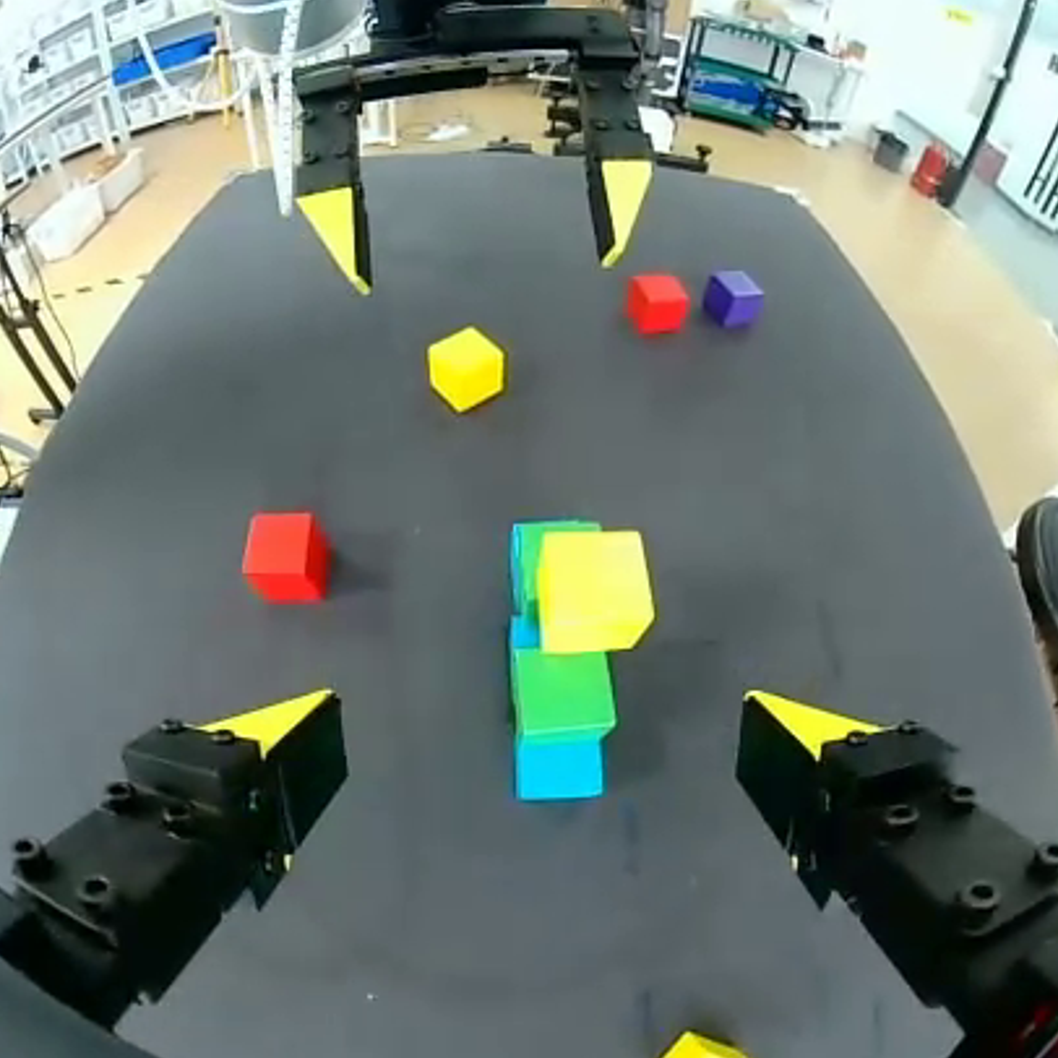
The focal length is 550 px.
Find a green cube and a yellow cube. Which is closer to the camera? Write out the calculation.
Green cube: at (564, 694), depth: about 17.0 cm
Yellow cube: at (467, 363), depth: about 28.8 cm
Depths: 17.0 < 28.8
Closer: green cube
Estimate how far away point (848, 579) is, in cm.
27.3
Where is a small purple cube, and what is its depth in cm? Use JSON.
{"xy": [733, 303], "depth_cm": 35.9}
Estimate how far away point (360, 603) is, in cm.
23.9
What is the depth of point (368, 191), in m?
0.448
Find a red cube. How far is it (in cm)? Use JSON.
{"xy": [287, 553], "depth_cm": 21.6}
